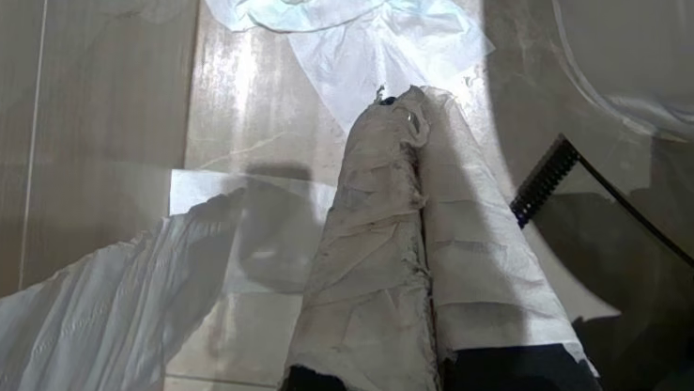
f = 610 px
lens-to-point at (215, 45) distance: 569 mm
the point at (433, 74) depth estimate: 579 mm
depth reading for the point at (467, 54): 578 mm
the point at (179, 91) range from camera: 539 mm
